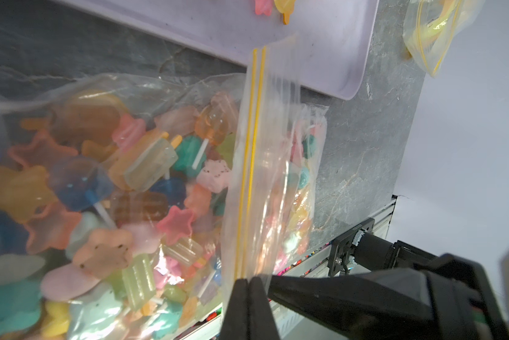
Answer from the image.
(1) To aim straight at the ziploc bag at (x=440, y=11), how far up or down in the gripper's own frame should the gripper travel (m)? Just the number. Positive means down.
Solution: -0.148
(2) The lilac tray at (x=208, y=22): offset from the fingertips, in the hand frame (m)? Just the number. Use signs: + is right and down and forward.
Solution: -0.020, -0.106, +0.084
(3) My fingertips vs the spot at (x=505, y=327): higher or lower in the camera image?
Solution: higher
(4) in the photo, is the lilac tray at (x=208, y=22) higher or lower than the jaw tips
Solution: higher
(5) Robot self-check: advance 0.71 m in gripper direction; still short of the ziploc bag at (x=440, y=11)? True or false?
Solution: false
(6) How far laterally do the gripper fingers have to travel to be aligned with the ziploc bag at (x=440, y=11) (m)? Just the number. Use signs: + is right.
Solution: +0.289
